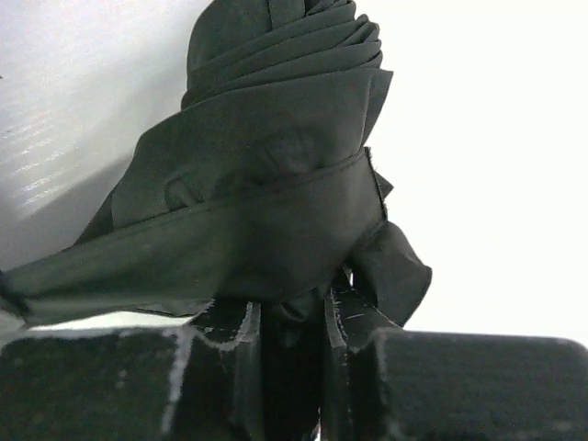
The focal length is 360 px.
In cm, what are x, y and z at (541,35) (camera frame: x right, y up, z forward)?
(15.7, 11.6, 22.0)

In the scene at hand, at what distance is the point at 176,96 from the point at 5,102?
0.195 feet

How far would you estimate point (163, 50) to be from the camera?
143mm

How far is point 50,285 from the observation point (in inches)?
4.59

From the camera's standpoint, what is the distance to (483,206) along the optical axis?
9.00 inches

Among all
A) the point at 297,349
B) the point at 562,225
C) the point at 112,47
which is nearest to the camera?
the point at 297,349

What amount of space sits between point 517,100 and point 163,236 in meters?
0.233

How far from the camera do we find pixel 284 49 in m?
0.112

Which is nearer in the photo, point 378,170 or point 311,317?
point 311,317

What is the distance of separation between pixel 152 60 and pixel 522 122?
225 millimetres

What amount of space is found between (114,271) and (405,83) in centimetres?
16.7

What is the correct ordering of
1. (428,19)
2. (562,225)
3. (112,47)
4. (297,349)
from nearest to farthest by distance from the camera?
1. (297,349)
2. (112,47)
3. (428,19)
4. (562,225)

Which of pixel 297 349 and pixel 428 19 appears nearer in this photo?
pixel 297 349

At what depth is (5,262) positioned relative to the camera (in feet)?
0.442

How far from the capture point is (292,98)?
0.106 m

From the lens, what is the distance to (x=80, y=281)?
11.4 cm

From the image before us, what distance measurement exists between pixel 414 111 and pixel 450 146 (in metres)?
0.034

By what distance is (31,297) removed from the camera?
0.391ft

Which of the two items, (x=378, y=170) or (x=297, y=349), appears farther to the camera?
(x=378, y=170)

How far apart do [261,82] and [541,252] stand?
258 mm

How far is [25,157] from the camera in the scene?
131 mm

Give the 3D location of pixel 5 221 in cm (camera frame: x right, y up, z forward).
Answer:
(-11.0, -0.2, 13.3)

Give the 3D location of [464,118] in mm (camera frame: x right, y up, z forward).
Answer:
(102, 59, 210)
